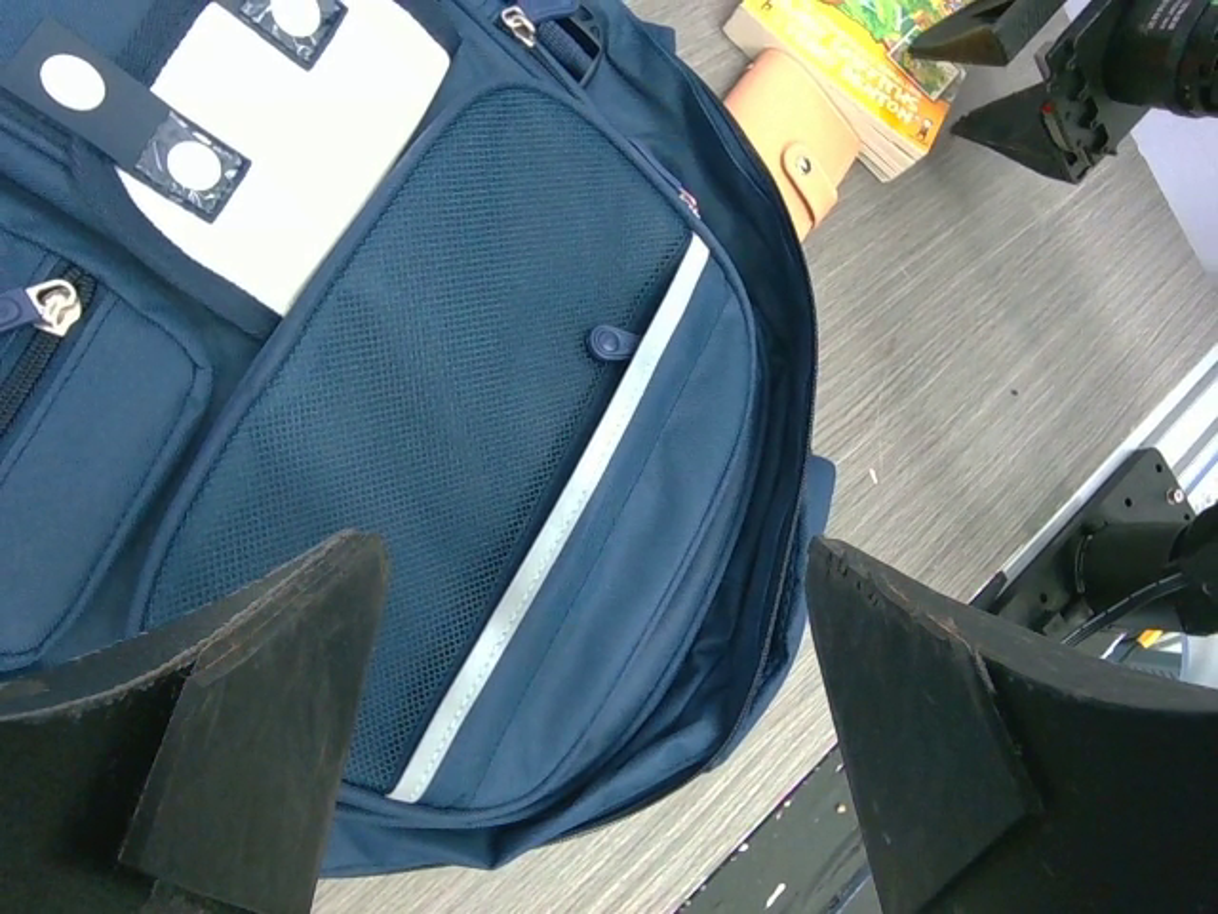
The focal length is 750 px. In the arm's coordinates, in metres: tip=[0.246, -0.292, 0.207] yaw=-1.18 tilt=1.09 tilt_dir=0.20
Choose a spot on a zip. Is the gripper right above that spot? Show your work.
Zip: at (52, 305)
Spot straight below the gripper: (484, 570)
Gap right in the image ≈ -0.128 m
Gap up in the image ≈ 0.072 m
Image right, in the arm's axes = (cos(yaw), sin(yaw)) = (cos(-1.18), sin(-1.18)) = (0.381, -0.925)
Image up, in the arm's axes = (-sin(yaw), cos(yaw)) = (0.925, 0.381)
Move = gap right · image right + gap up · image up = -0.128 · (0.381, -0.925) + 0.072 · (0.925, 0.381) = (0.018, 0.146) m
Target = tip + move = (0.246, -0.292) + (0.018, 0.146) = (0.264, -0.146) m
Distance to move = √(0.018² + 0.146²) = 0.147 m
Lined up (within 0.02 m)? 0.147 ≥ 0.02, so no
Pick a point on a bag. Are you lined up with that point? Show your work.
Bag: at (539, 376)
Spot straight below the gripper: (484, 570)
Gap right in the image ≈ 0.017 m
Gap up in the image ≈ 0.067 m
Image right, in the arm's axes = (cos(yaw), sin(yaw)) = (cos(-1.18), sin(-1.18)) = (0.381, -0.925)
Image up, in the arm's axes = (-sin(yaw), cos(yaw)) = (0.925, 0.381)
Move = gap right · image right + gap up · image up = 0.017 · (0.381, -0.925) + 0.067 · (0.925, 0.381) = (0.068, 0.010) m
Target = tip + move = (0.246, -0.292) + (0.068, 0.010) = (0.314, -0.282) m
Distance to move = √(0.068² + 0.010²) = 0.069 m
Lined up (within 0.02 m)? 0.069 ≥ 0.02, so no
